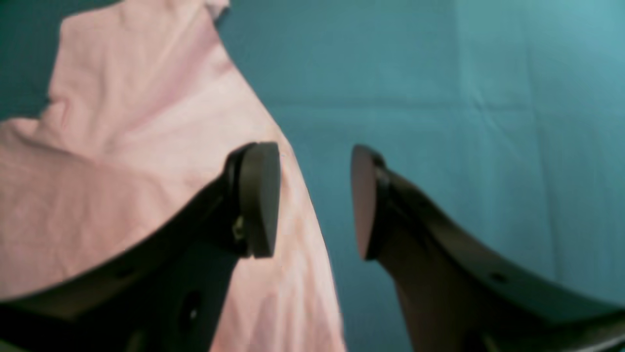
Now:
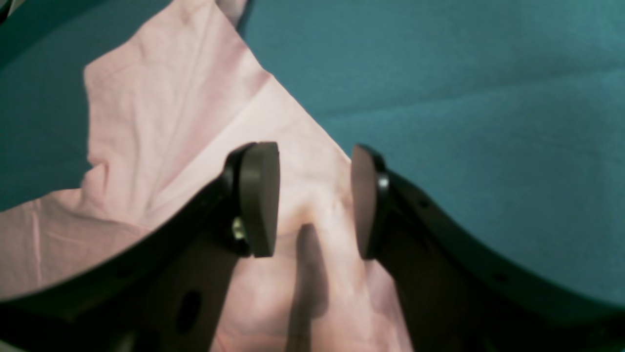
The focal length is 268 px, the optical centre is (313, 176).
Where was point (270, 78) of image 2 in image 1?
[233, 68]
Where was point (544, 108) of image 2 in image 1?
[394, 124]
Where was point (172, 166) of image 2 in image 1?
[138, 115]
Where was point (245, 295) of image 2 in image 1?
hidden
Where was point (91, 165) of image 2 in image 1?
[50, 101]
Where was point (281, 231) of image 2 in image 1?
hidden
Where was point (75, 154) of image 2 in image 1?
[32, 89]
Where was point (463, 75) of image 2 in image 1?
[356, 97]
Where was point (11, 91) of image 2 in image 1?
out of view
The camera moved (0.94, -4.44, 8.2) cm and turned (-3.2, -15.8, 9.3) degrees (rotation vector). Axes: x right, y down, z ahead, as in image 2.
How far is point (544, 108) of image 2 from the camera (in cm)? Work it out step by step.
Same point in image 1: (394, 124)
Lens distortion: small
Corrected for the turn = (394, 124) rotated by (3.2, 15.8, -9.3) degrees = (473, 79)
Parallax in x = 473 - 544 = -71 px
Pixels from centre = 473 - 313 = 160 px
Depth = (focal length * move right - pixels from centre * move ahead) / parallax = (268 * 0.94 - 160 * 8.2) / (-71) = (251.92 - 1312) / (-71) = -1060.08 / (-71) = 14.9 cm
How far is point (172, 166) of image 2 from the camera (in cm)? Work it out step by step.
Same point in image 1: (138, 115)
Lens distortion: small
Corrected for the turn = (138, 115) rotated by (3.2, 15.8, -9.3) degrees = (220, 128)
Parallax in x = 220 - 172 = 48 px
Pixels from centre = 220 - 313 = -93 px
Depth = (focal length * move right - pixels from centre * move ahead) / parallax = (268 * 0.94 - (-93) * 8.2) / 48 = (251.92 - (-762.6)) / 48 = 1014.52 / 48 = 21.1 cm
